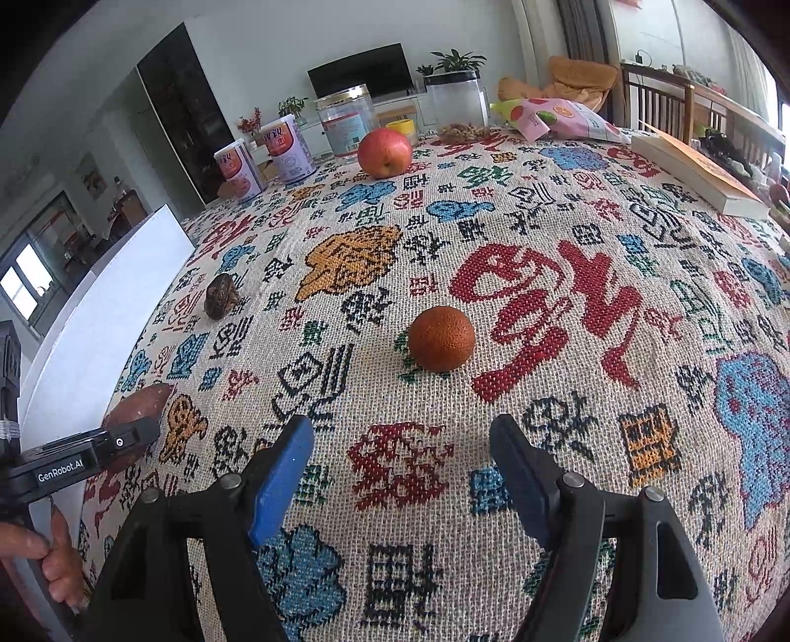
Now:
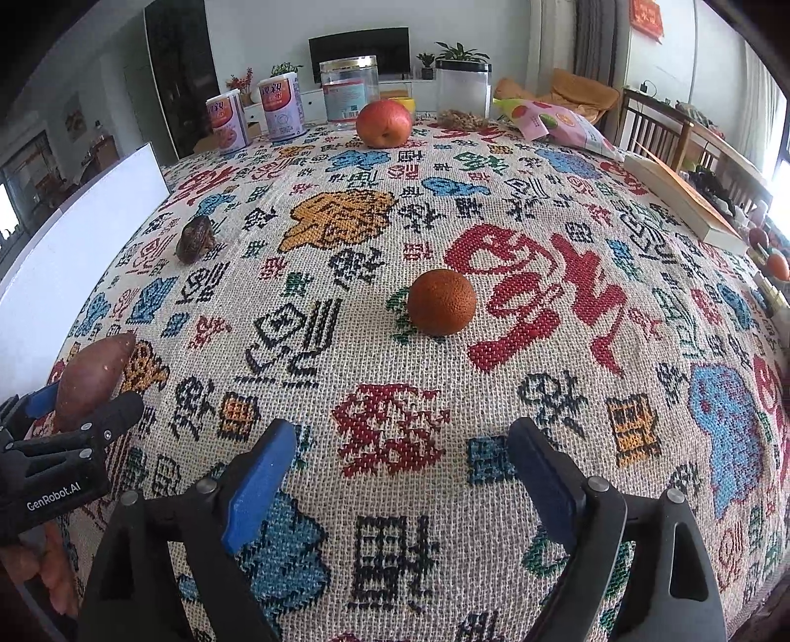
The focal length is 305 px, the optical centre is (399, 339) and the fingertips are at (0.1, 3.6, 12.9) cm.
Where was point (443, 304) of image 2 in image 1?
[441, 343]
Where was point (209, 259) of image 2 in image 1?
[235, 313]
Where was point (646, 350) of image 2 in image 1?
[664, 355]
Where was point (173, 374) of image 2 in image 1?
[211, 424]
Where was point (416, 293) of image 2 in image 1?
[415, 334]
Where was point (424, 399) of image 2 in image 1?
[430, 435]
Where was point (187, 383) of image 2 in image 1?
[223, 432]
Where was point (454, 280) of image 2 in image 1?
[448, 319]
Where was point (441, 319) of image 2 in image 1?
[441, 356]
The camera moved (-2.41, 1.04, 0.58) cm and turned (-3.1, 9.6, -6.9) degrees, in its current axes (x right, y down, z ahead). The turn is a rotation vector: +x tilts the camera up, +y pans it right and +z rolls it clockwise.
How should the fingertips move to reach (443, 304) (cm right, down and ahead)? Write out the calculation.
In image 1: (441, 343)
Lens distortion: small
With the camera's turn undone = (441, 343) rotated by (3.1, -9.6, 6.9) degrees = (390, 328)
Shift in x = 390 - 443 = -53 px
Pixels from centre = 390 - 399 = -9 px
Depth = (focal length * move right - pixels from centre * move ahead) / shift = (305 * (-2.41) - (-9) * 0.58) / (-53) = (-735.05 - (-5.22)) / (-53) = -729.83 / (-53) = 13.8 cm
Right of the camera = (x - centre x) * depth / focal length = (443 - 399) * 13.8 / 305 = 2.0 cm
Down from the camera = (y - centre y) * depth / focal length = (304 - 339) * 13.8 / 305 = -1.6 cm
From the fingertips = (right, down, depth) - fingertips = (2.0, -1.6, 13.8) - (0.1, 3.6, 12.9) = (1.9, -5.2, 0.9) cm
Would the fingertips close on that exact spot? no
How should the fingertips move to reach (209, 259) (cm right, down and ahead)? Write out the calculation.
In image 1: (235, 313)
Lens distortion: too large to triangulate
Depth ≈ 20.4 cm
Right of the camera ≈ -15.3 cm
Down from the camera ≈ -6.5 cm
From the fingertips = (right, down, depth) - fingertips = (-15.3, -6.5, 20.4) - (0.1, 3.6, 12.9) = (-15.4, -10.1, 7.5) cm
Would the fingertips close on that exact spot? no
